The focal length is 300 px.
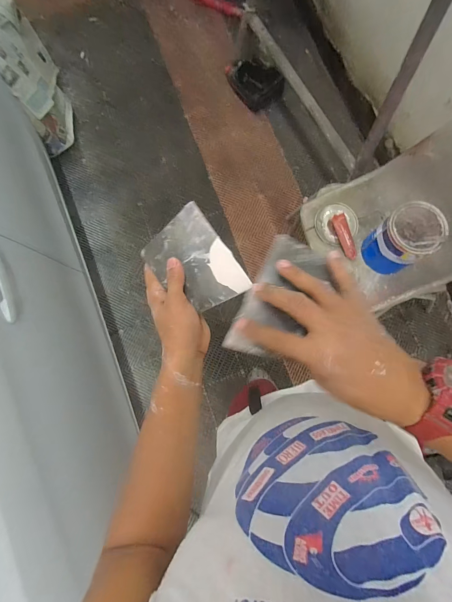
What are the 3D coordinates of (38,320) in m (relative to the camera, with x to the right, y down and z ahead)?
(-0.507, 0.054, 0.816)

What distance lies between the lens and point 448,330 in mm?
1423

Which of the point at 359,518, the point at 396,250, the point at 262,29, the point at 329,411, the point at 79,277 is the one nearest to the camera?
the point at 359,518

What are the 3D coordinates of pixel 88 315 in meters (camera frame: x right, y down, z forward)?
(-0.500, 0.053, 1.101)

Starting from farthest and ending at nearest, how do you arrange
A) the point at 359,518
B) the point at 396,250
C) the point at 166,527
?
the point at 396,250 > the point at 166,527 > the point at 359,518

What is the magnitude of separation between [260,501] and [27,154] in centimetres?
130.4

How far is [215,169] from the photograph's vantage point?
162.3 cm

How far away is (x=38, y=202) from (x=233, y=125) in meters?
1.110

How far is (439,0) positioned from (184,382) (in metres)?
1.103

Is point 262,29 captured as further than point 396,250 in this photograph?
Yes

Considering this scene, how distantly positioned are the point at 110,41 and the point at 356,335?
2.303 m

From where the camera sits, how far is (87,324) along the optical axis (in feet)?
3.537

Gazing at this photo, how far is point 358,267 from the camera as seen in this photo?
1.077m

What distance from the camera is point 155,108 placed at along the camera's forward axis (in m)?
1.710

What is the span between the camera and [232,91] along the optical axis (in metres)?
1.649

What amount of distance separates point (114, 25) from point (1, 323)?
6.593 ft

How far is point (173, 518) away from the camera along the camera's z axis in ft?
1.177

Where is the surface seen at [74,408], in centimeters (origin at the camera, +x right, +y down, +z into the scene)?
(-43.3, 30.9, 86.5)

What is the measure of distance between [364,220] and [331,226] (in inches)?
5.54

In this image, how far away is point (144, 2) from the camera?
1744 mm

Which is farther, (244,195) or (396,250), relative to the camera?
(244,195)

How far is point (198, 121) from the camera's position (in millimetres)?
1648

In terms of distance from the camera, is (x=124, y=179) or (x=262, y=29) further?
(x=124, y=179)
